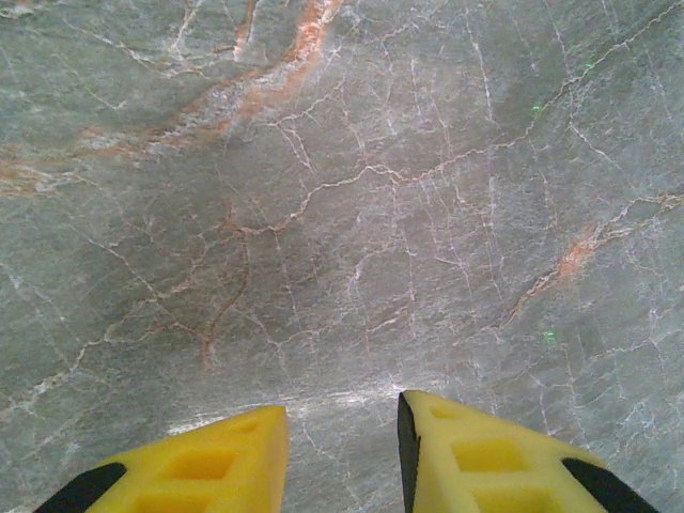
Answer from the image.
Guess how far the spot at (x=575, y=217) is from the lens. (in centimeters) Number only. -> 14.0
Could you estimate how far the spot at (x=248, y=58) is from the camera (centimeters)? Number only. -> 9.7
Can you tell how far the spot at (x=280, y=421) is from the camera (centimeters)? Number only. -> 8.5
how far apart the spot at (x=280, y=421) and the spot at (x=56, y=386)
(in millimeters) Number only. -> 60
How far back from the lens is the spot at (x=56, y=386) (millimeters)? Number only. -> 102
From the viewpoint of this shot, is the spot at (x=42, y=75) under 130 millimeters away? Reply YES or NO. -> YES
